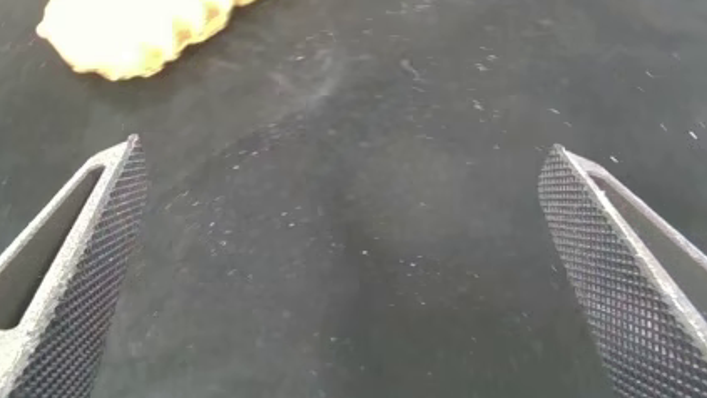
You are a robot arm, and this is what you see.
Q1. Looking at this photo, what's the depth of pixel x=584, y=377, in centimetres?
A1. about 20.8cm

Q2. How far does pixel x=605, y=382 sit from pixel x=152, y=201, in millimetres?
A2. about 190mm

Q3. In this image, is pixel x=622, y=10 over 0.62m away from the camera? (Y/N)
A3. N

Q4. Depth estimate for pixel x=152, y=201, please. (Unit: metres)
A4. about 0.225m

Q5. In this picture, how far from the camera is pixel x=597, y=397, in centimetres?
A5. about 20.6cm

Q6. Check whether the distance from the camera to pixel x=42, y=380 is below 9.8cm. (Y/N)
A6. Y

